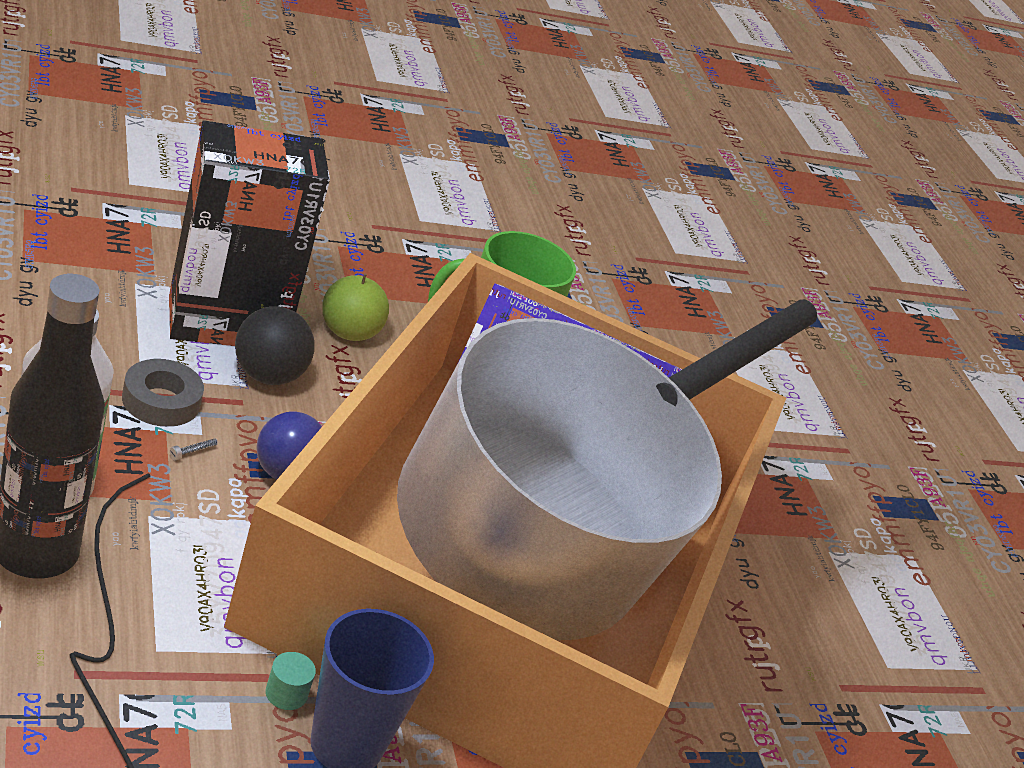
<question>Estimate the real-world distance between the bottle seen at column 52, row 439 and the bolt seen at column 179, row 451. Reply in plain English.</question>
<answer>Straight-line distance, the bottle seen at column 52, row 439 to the bolt seen at column 179, row 451: 20.8 cm.</answer>
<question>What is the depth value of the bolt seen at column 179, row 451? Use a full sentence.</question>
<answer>In this image, the depth of the bolt seen at column 179, row 451 is roughly 119.8 cm.</answer>
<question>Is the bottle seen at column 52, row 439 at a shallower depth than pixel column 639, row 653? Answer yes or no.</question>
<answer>Yes.</answer>
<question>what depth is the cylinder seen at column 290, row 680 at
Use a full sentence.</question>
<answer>Along the camera's viewing axis, the cylinder seen at column 290, row 680 is 103.1 cm out.</answer>
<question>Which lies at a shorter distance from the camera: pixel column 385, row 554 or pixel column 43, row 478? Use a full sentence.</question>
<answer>In the comparison between pixel column 385, row 554 and pixel column 43, row 478, the closer to the camera is pixel column 43, row 478.</answer>
